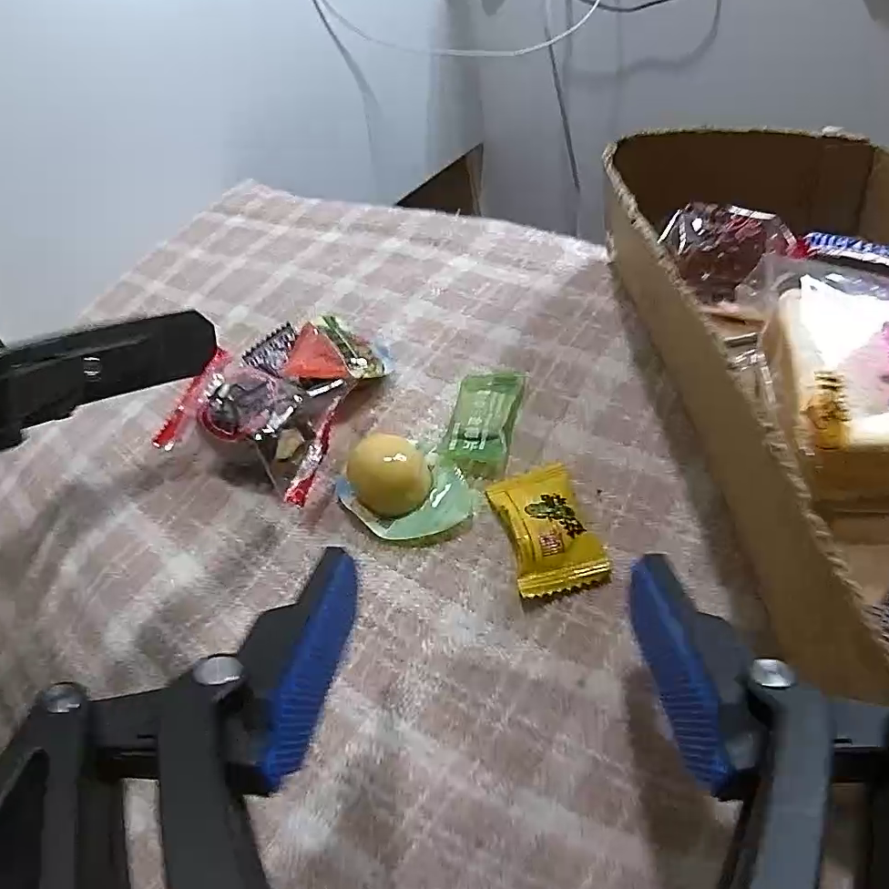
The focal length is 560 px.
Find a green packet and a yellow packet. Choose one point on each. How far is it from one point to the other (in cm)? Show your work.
Green packet: at (482, 424), depth ≈ 20.0 cm
Yellow packet: at (557, 556), depth ≈ 15.9 cm
Offset across the image ≈ 4.4 cm
Depth offset = 20.0 - 15.9 = 4.1 cm
Straight-line distance = sqrt(offset across the image^2 + depth offset^2) = sqrt(4.4^2 + 4.1^2) = 6.0 cm
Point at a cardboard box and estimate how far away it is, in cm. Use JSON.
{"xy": [775, 532], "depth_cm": 12.0}
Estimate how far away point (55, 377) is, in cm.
9.8
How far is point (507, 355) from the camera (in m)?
0.228
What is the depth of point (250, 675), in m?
0.071
